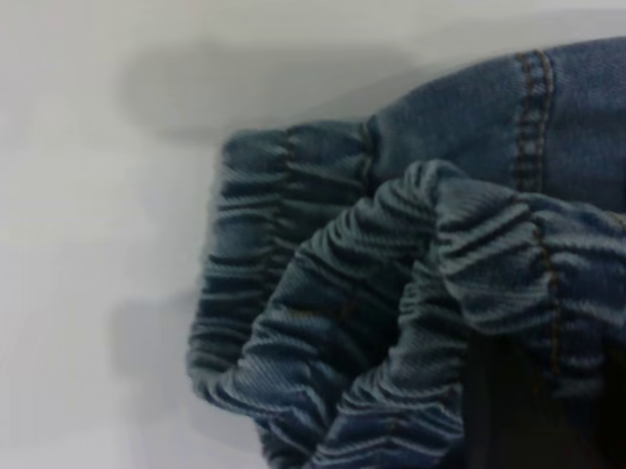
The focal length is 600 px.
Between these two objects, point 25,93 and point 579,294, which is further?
point 25,93

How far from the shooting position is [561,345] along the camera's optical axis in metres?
0.12

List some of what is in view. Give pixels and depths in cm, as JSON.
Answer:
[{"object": "waistband", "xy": [390, 322], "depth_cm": 16.4}]

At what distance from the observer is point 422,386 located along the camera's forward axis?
14.4cm

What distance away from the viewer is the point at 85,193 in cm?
20.4

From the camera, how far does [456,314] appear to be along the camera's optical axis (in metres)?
0.14

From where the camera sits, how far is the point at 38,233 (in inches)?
8.02

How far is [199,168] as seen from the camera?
0.21 metres

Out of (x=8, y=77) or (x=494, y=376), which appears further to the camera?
(x=8, y=77)

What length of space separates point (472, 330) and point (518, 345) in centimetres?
1.1

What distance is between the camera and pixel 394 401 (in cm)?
14.7

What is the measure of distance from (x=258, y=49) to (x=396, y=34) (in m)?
0.05

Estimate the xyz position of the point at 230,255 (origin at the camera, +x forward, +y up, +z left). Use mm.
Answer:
(189, -4, 28)

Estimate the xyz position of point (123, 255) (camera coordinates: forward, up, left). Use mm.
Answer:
(208, -5, 67)

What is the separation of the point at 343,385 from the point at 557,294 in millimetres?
61

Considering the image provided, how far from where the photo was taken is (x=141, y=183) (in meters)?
0.21

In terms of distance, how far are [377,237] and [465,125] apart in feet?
0.15
